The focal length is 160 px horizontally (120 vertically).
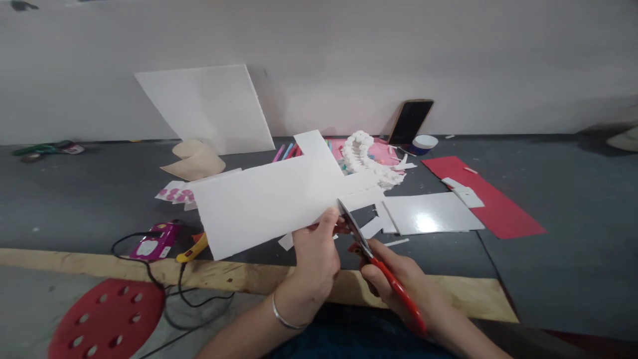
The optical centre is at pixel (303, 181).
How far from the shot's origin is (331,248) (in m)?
0.202

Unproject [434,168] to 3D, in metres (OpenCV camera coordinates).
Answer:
(0.377, -0.049, 0.466)

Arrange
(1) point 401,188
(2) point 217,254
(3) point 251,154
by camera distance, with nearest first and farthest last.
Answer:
(2) point 217,254 → (1) point 401,188 → (3) point 251,154

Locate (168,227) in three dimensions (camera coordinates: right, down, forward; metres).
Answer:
(-0.323, 0.146, 0.384)

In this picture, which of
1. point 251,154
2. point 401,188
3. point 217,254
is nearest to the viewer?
point 217,254

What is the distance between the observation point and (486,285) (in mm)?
294

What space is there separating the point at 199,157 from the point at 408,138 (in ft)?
2.080

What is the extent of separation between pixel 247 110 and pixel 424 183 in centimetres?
55.7

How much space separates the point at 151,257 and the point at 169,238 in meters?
0.054

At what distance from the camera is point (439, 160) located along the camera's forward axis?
485 millimetres

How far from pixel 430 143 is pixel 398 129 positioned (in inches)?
4.14

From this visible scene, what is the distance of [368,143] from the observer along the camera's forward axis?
0.383 meters

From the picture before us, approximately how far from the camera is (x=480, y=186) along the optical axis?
42.1 centimetres

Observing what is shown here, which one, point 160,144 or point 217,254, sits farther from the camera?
point 160,144

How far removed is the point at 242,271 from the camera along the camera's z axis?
33.6 cm

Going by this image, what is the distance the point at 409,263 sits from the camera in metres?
0.207

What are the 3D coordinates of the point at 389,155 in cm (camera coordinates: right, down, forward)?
(26.9, -11.0, 50.8)

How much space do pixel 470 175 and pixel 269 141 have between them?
59.9 cm

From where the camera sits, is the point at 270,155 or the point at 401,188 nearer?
the point at 401,188

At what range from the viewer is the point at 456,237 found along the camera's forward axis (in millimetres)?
344

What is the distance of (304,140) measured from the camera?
0.807 ft

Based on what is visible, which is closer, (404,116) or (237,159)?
(404,116)

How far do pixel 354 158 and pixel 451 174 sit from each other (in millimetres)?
298
